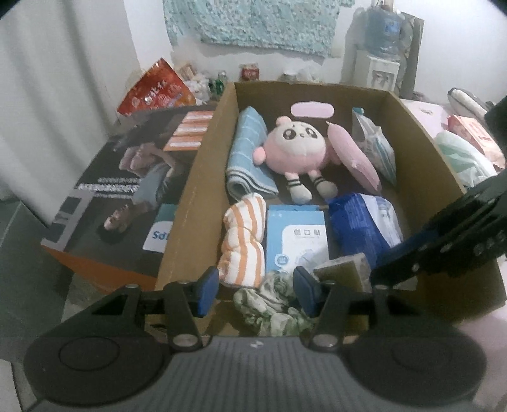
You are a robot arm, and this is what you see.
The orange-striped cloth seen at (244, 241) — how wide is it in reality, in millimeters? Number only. 44
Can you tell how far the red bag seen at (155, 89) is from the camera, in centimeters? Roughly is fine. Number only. 115
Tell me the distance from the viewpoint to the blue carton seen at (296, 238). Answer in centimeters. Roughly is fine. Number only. 27
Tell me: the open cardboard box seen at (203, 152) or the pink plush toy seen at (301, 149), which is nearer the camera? open cardboard box
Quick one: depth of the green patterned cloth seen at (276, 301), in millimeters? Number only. 209
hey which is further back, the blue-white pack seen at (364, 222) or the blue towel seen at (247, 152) blue towel
